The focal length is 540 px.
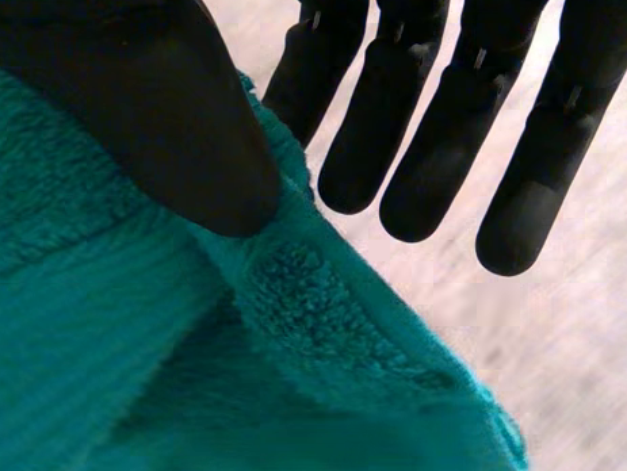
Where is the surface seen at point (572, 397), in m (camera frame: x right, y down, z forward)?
(0.238, 0.149, 0.472)

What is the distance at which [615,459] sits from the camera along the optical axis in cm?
45.8

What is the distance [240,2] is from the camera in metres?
0.59

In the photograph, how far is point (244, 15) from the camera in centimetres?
58.2

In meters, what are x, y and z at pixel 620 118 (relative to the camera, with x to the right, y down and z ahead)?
(0.354, -0.135, 0.599)

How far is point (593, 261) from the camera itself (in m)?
0.53

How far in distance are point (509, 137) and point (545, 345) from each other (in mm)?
224

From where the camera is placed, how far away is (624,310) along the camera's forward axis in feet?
1.68

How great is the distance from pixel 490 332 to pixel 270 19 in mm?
396

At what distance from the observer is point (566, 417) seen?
1.524 ft

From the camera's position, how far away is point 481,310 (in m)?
0.49

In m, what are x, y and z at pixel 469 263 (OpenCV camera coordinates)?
(0.151, 0.027, 0.509)

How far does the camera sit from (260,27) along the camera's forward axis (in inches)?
22.76

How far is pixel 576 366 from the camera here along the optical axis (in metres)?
0.48
